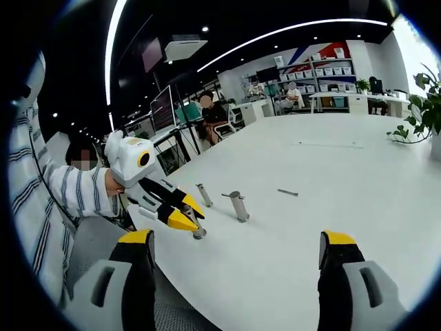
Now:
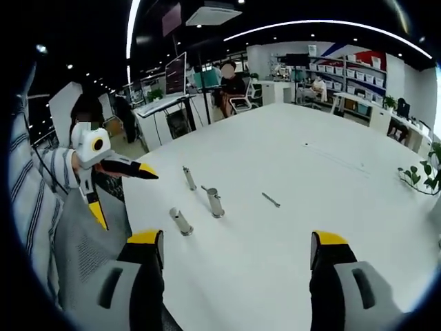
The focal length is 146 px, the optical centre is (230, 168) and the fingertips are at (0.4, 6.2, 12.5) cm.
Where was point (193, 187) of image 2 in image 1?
[209, 204]
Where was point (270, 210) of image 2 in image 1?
[290, 201]
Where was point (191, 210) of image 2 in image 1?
[217, 222]
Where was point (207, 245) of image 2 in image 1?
[243, 248]
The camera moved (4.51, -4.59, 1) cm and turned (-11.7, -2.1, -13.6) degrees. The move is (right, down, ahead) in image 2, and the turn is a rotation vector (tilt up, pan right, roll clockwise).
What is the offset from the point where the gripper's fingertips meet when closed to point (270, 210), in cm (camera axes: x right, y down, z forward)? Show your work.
Match in image 1: (290, 201)
Lens distortion: small
Corrected for the turn = (290, 201) rotated by (11.7, 2.1, 13.6) degrees = (288, 185)
Parallax in y = 185 - 210 = -25 px
Pixels from centre = 185 - 168 = 17 px
Depth = (focal length × move down - pixels from centre × move ahead) / parallax = (146 × (-4.59) - 17 × 1) / (-25) = (-670.14 - 17) / (-25) = -687.14 / (-25) = 27.5 cm
Right of the camera ≈ 8.1 cm
Down from the camera ≈ 8.3 cm
Offset = (right, down, depth) - fingertips = (8.1, 8.3, 27.5) - (0.4, 6.2, 12.5) = (7.7, 2.1, 15.0) cm
Would closing now pinch that exact spot? no
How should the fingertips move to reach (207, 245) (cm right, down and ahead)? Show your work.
Match in image 1: (243, 248)
Lens distortion: noticeable, but triangulation still works here
Corrected for the turn = (243, 248) rotated by (11.7, 2.1, 13.6) degrees = (233, 214)
Parallax in y = 214 - 245 = -31 px
Pixels from centre = 214 - 168 = 46 px
Depth = (focal length × move down - pixels from centre × move ahead) / parallax = (146 × (-4.59) - 46 × 1) / (-31) = (-670.14 - 46) / (-31) = -716.14 / (-31) = 23.1 cm
Right of the camera ≈ -4.0 cm
Down from the camera ≈ 13.7 cm
Offset = (right, down, depth) - fingertips = (-4.0, 13.7, 23.1) - (0.4, 6.2, 12.5) = (-4.4, 7.5, 10.6) cm
Would closing now pinch that exact spot? no
